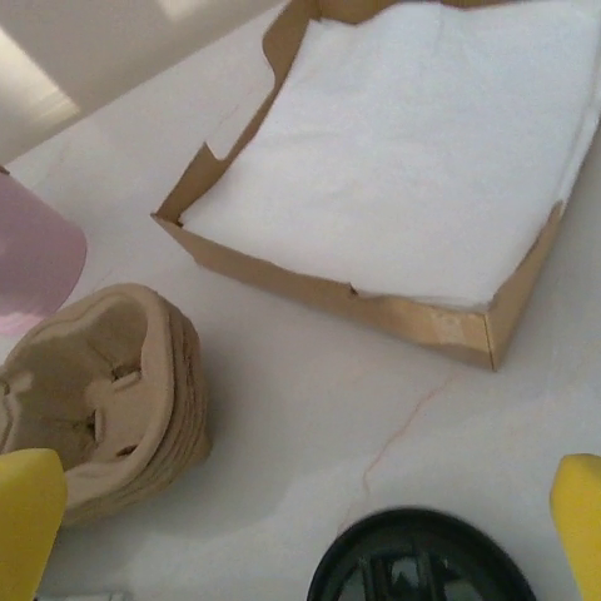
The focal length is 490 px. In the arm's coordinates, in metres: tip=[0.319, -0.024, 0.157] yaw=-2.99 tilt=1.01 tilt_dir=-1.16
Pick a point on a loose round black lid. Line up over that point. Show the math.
Loose round black lid: pixel (422, 564)
Spot straight below the gripper: (417, 521)
Gap right in the picture ≈ 0.001 m
Gap up in the picture ≈ -0.014 m
Picture right, in the arm's axes = (cos(yaw), sin(yaw)) = (cos(-2.99), sin(-2.99)) = (-0.989, -0.151)
Picture up, in the arm's axes = (-sin(yaw), cos(yaw)) = (0.151, -0.989)
Move = gap right * picture right + gap up * picture up = 0.001 * (-0.989, -0.151) + (-0.014) * (0.151, -0.989) = (-0.003, 0.014) m
Goal = tip + move = (0.319, -0.024) + (-0.003, 0.014) = (0.316, -0.010) m
Distance to move = sqrt((-0.003)^2 + 0.014^2) = 0.014 m
Already lined up (within 0.02 m)? 0.014 < 0.02, so yes
